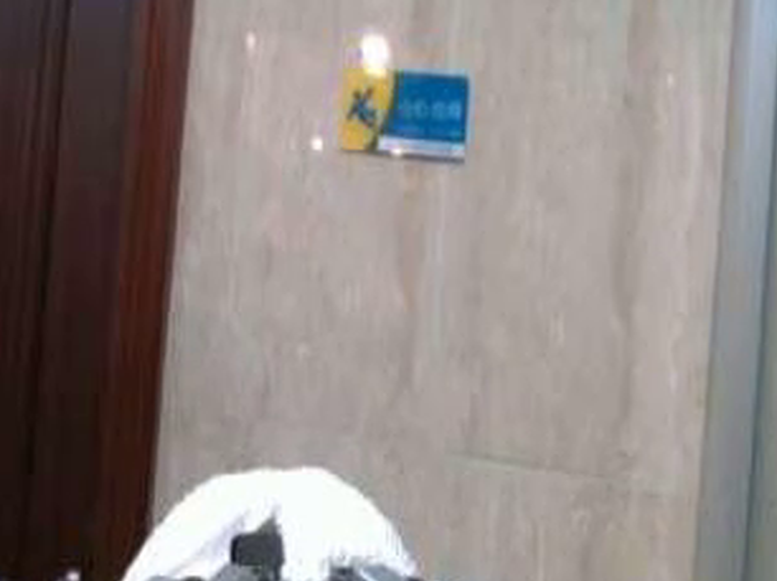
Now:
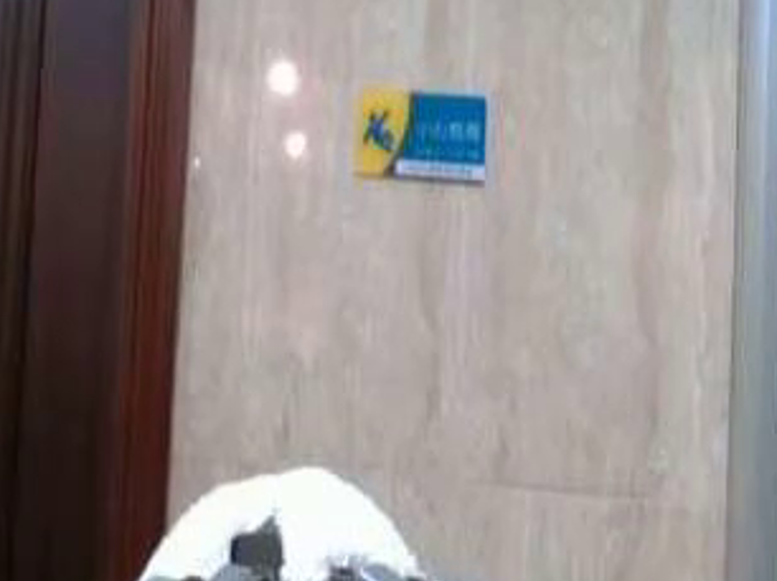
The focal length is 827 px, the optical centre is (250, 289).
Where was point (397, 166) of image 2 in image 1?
[379, 142]
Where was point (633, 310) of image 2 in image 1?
[610, 292]
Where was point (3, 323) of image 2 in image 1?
[27, 279]
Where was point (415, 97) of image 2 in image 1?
[399, 76]
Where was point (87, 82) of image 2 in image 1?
[106, 57]
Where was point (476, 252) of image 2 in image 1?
[454, 228]
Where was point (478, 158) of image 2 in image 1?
[459, 137]
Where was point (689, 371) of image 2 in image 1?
[666, 356]
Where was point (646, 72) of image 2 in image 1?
[634, 53]
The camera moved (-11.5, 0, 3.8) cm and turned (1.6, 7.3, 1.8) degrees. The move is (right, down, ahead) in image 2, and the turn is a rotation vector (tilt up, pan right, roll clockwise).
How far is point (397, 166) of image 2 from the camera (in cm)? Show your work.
In image 1: (379, 142)
Lens distortion: small, but non-square pixels can throw off triangulation
Depth by eye ≈ 75.3 cm
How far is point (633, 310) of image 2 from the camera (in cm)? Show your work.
In image 1: (610, 292)
Lens distortion: small
Corrected for the turn = (610, 292) rotated by (-1.6, -7.3, -1.8) degrees = (491, 305)
Disparity in x = 491 - 633 = -142 px
Pixels from centre = 491 - 250 = 241 px
Depth = (focal length × move right - pixels from centre × move ahead) / disparity = (827 × (-11.5) - 241 × 3.8) / (-142) = (-9510.5 - 915.8) / (-142) = -10426.3 / (-142) = 73.4 cm
